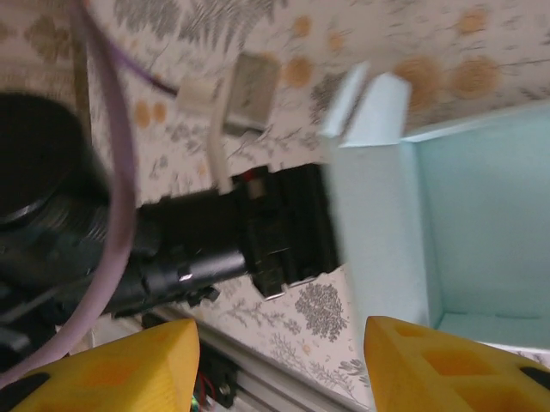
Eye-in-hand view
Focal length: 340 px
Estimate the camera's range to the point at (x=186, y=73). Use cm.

Approximately 40.0 centimetres.

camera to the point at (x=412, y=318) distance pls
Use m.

Approximately 0.212 metres.

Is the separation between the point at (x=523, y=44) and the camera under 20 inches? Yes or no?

Yes.

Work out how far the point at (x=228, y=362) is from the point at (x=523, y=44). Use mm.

Approximately 446 millimetres.

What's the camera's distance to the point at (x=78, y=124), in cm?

Approximately 11.6 centimetres.

